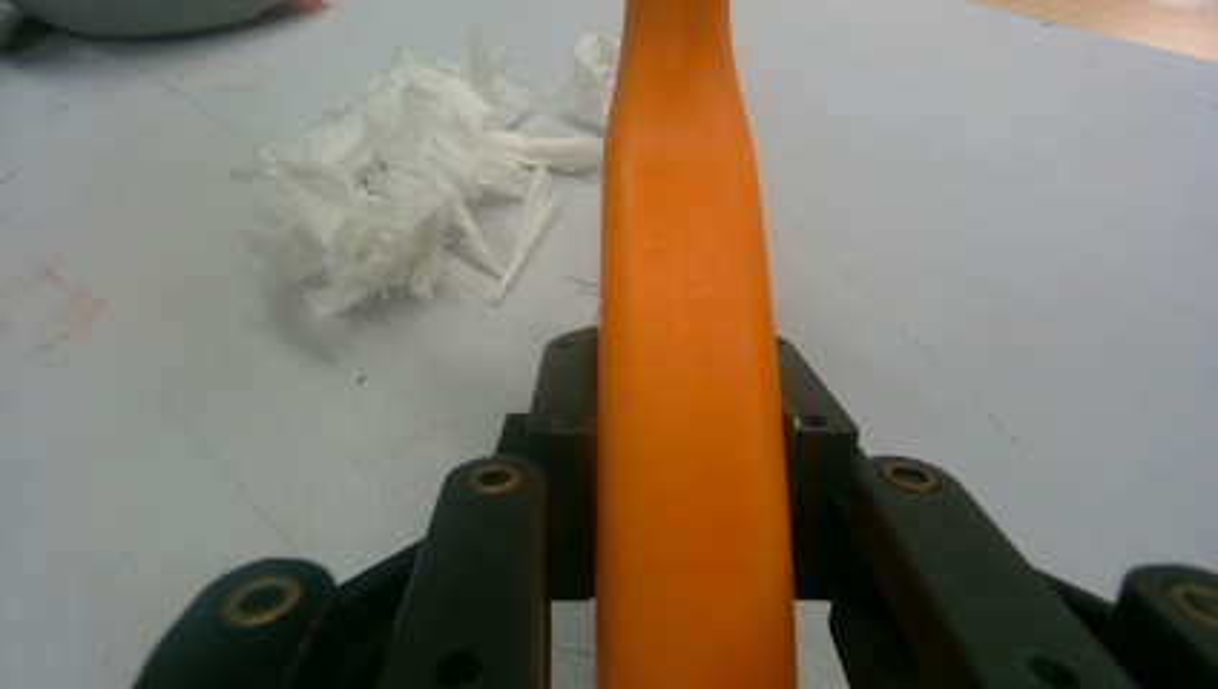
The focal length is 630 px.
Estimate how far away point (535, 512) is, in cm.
6.6
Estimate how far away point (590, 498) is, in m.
0.078
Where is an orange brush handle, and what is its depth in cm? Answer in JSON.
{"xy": [696, 624], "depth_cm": 6.7}
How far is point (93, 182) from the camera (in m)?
0.265
